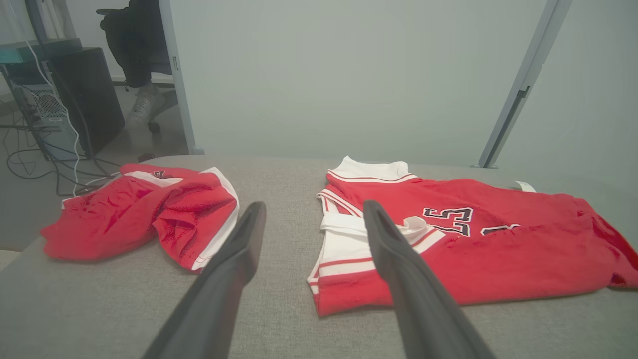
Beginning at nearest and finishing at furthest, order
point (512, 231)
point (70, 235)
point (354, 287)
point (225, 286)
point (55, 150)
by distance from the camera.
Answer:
1. point (225, 286)
2. point (354, 287)
3. point (70, 235)
4. point (512, 231)
5. point (55, 150)

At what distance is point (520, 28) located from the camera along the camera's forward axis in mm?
623

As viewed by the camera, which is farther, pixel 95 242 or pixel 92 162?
pixel 92 162

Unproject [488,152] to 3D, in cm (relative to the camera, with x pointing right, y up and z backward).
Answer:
(57.9, 13.8, -82.7)

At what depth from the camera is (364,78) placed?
689 millimetres

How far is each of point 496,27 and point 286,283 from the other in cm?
82.2

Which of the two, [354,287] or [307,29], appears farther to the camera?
[307,29]

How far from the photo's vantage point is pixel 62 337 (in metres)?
0.192

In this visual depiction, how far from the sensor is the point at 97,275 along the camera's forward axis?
0.784 ft

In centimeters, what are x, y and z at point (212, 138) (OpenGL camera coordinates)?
(-34.6, 17.5, -79.0)

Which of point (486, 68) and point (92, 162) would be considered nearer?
point (486, 68)

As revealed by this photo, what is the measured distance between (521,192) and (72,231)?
63.4 cm

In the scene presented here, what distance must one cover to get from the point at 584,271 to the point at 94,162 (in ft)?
5.428

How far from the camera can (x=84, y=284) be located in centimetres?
23.1

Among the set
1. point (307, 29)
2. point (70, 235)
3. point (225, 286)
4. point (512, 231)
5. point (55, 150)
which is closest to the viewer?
point (225, 286)

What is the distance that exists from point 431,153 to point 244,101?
2.049 ft

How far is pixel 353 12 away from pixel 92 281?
72.4 centimetres

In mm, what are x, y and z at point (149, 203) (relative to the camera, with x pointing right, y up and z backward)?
(-183, -12, -261)

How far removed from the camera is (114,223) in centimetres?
25.4

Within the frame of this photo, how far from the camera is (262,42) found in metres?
0.635

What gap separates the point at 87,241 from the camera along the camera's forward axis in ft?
0.816

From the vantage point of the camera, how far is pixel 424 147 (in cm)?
81.2

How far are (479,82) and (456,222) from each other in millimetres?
590
